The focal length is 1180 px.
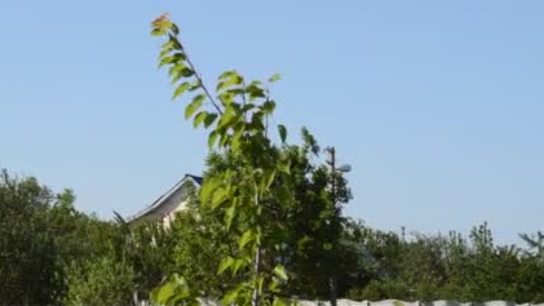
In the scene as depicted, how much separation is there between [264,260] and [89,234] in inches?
1383

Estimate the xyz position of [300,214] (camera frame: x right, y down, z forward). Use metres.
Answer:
(0.92, 2.00, 38.23)

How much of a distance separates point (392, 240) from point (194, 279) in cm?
5682

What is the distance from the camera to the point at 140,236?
139ft

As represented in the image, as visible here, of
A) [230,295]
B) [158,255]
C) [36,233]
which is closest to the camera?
[230,295]

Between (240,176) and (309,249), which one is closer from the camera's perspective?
(240,176)

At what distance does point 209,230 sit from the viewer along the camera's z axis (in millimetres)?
37379

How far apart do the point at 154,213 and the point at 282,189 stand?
56983 millimetres

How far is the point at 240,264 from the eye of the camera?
5394 millimetres

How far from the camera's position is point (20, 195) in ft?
112

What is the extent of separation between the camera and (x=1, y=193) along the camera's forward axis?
33.8 meters

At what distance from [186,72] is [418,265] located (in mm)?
48493

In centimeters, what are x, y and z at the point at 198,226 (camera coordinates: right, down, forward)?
(-246, 246, 3943)

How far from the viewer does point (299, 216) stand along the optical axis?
3819cm

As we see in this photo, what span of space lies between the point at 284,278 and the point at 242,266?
298 millimetres

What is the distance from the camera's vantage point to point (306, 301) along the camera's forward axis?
37.4 metres

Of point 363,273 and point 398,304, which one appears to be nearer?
point 398,304

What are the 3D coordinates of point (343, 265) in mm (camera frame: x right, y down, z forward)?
(2395, 3792, 39986)

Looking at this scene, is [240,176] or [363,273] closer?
[240,176]

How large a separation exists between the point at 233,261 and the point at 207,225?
32.7 meters

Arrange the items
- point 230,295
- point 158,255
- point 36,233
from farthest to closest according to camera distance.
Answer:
point 158,255 → point 36,233 → point 230,295

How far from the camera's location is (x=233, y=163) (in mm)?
6274

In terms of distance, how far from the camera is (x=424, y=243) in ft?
194
